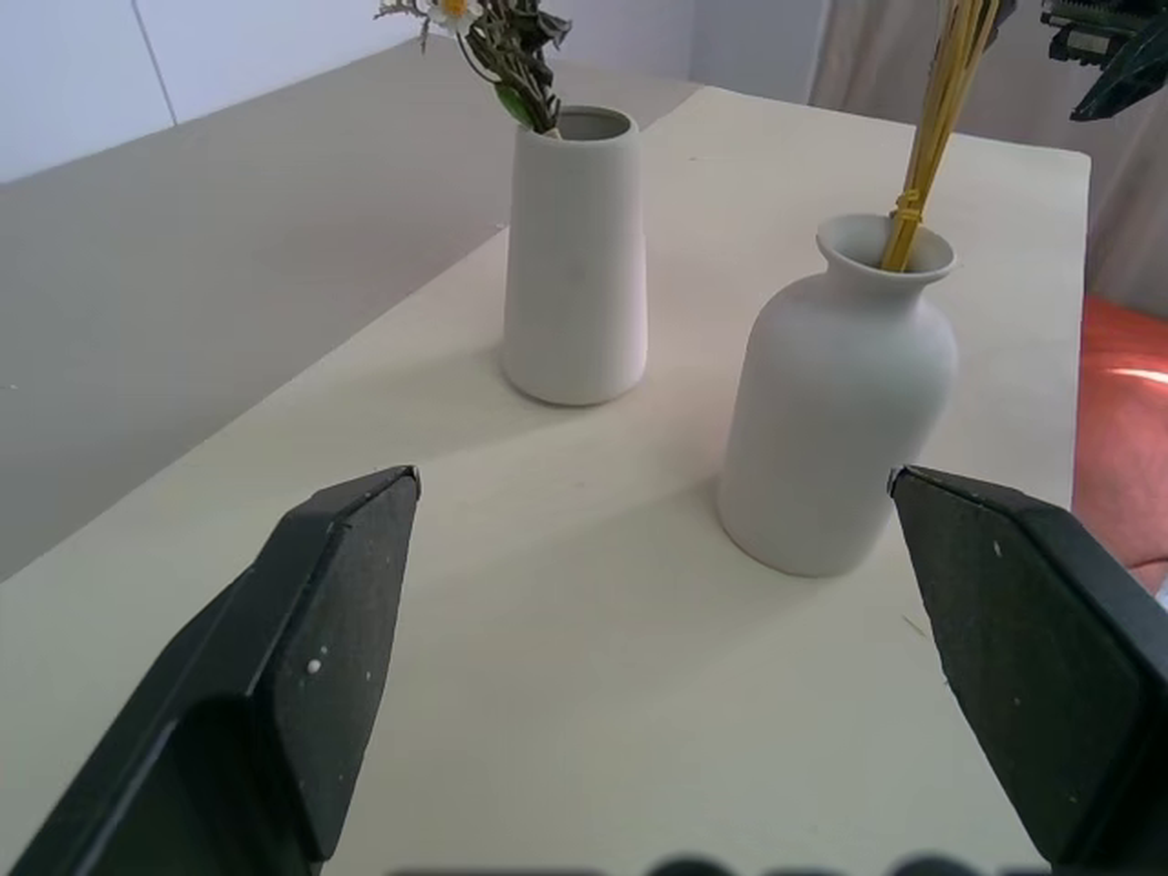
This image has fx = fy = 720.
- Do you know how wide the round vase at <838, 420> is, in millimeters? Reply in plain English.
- The round vase at <838, 420> measures 74 millimeters across.
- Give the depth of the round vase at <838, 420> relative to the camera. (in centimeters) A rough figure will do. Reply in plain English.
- The round vase at <838, 420> appears at a camera distance of 26 centimeters.
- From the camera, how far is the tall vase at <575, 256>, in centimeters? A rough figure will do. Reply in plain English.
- The estimated depth of the tall vase at <575, 256> from the camera is 34 centimeters.
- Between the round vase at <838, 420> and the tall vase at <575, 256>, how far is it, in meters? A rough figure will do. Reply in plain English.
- The straight-line distance between the tall vase at <575, 256> and the round vase at <838, 420> is 0.15 meters.
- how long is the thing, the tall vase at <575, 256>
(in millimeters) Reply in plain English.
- Along its longest axis, the tall vase at <575, 256> measures 147 millimeters.
